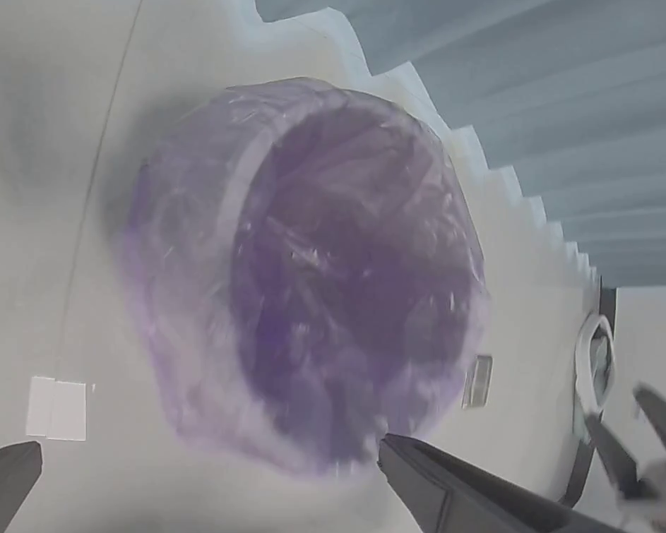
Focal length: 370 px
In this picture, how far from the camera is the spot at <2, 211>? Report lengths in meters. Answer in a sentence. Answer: The range from the camera to the spot at <2, 211> is 0.254 meters.
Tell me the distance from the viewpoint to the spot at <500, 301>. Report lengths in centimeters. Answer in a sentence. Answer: Seen from the camera, the spot at <500, 301> lies at a depth of 90.3 centimeters.
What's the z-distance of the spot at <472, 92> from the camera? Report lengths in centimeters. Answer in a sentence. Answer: The z-distance from the camera to the spot at <472, 92> is 63.7 centimeters.
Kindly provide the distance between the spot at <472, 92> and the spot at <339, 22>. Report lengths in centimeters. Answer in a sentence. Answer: A straight line from the spot at <472, 92> to the spot at <339, 22> would be 26.2 centimeters long.
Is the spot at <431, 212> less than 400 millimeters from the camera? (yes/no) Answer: Yes
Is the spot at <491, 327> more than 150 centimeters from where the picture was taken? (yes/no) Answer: No
